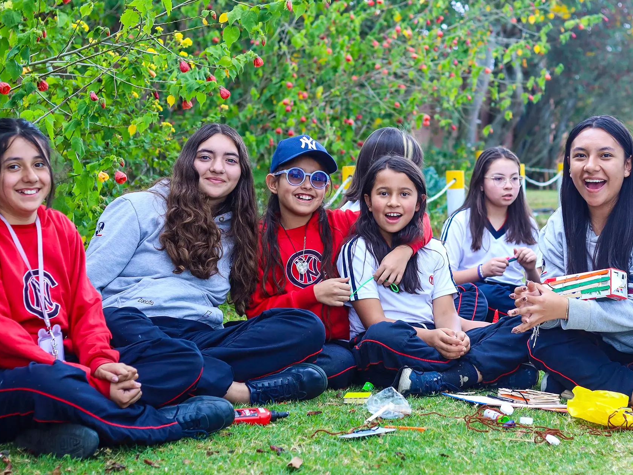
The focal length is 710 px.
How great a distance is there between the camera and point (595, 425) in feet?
10.2

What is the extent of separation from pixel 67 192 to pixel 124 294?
0.70 m

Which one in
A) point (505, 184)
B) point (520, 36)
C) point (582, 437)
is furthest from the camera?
point (520, 36)

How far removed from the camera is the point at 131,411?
2721mm

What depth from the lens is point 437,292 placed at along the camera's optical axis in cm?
400

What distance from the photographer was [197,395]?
3.16 m

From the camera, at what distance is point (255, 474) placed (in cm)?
248

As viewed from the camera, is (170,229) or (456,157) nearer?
(170,229)

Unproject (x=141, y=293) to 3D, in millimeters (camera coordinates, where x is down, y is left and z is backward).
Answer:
(274, 854, -3467)

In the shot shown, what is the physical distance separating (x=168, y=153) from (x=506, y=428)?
3354 millimetres

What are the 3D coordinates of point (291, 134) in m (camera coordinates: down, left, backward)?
(-0.95, 0.23, -6.60)

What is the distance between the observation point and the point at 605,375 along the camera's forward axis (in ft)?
11.1

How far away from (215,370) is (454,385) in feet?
4.18

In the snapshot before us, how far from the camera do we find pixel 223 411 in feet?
9.64

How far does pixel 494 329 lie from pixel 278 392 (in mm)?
1277

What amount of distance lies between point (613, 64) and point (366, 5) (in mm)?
14441

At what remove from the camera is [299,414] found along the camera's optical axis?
324cm

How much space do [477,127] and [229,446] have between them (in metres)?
15.9

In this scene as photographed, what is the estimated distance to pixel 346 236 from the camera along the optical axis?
4.16 metres

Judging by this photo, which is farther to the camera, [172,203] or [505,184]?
[505,184]

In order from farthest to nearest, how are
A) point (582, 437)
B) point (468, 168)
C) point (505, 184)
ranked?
point (468, 168) > point (505, 184) > point (582, 437)

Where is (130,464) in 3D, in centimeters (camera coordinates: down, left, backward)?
(82, 67, -255)
